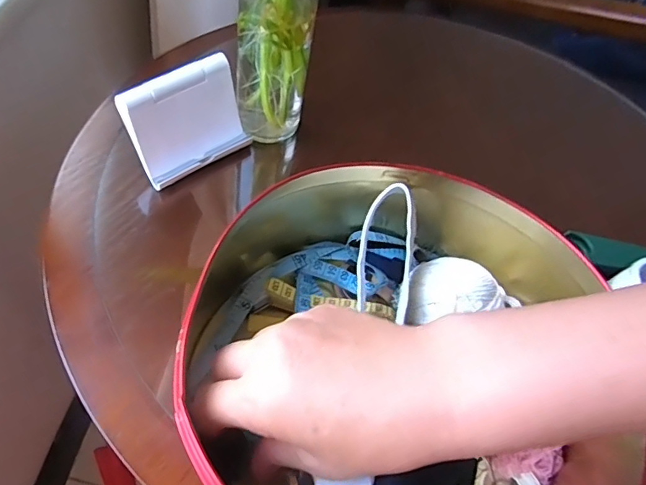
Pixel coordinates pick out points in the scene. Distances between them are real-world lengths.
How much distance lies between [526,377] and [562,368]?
0.036 feet

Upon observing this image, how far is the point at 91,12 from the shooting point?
62.4 cm

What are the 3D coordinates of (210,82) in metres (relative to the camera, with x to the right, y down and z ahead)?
(-0.094, -0.127, 0.398)

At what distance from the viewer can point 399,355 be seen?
188 mm

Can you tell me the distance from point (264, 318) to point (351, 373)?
13.5 cm

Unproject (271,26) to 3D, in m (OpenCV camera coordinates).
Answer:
(-0.040, -0.151, 0.363)

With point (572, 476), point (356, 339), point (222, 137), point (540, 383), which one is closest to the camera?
point (540, 383)

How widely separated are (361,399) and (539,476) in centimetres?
15.0

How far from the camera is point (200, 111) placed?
39.6 centimetres

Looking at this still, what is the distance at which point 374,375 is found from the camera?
18.3 centimetres

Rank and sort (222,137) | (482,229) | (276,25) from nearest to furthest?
(482,229) < (276,25) < (222,137)

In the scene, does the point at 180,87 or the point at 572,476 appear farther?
the point at 180,87

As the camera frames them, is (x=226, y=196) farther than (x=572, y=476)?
Yes

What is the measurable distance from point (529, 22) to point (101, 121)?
62.2 cm

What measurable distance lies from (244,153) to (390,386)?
302 millimetres

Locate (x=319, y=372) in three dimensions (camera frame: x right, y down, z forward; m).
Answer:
(-0.002, 0.051, 0.186)

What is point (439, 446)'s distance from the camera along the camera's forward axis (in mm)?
175

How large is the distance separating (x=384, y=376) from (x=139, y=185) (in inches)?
11.26

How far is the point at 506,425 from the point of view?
17.2cm

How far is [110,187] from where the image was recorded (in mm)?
373

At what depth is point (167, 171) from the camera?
38.6 cm

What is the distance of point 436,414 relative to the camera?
0.17 metres
